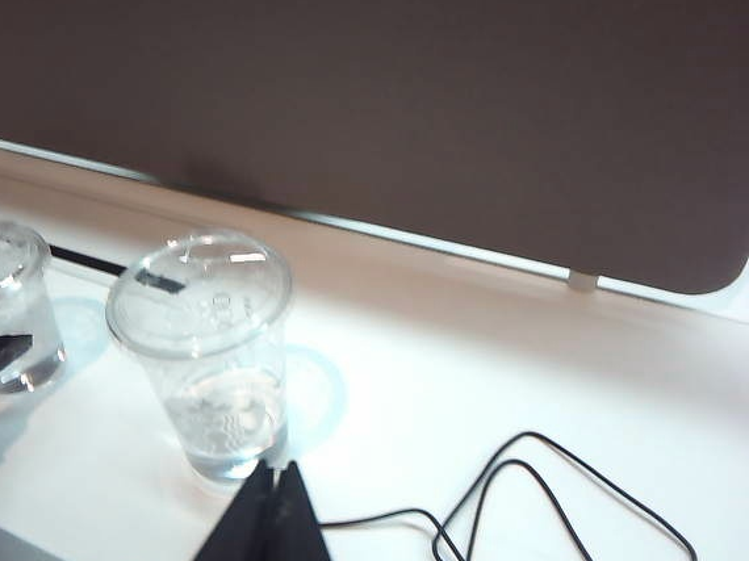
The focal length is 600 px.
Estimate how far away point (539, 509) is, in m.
0.360
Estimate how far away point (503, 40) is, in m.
0.397
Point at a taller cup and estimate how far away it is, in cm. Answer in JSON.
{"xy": [208, 355], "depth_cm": 28.3}
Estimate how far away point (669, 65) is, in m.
0.364
